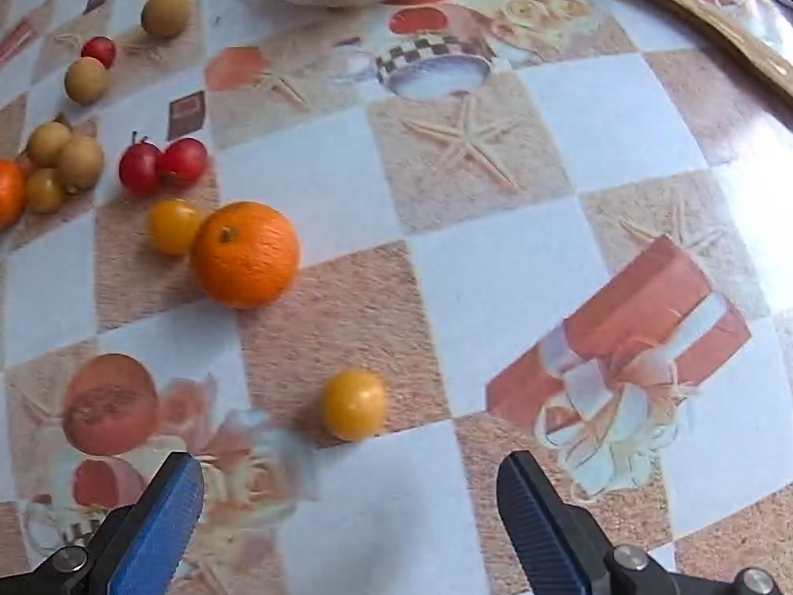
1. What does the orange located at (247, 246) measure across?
Around 3.4 cm.
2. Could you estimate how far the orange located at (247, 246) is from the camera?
Around 14.7 cm.
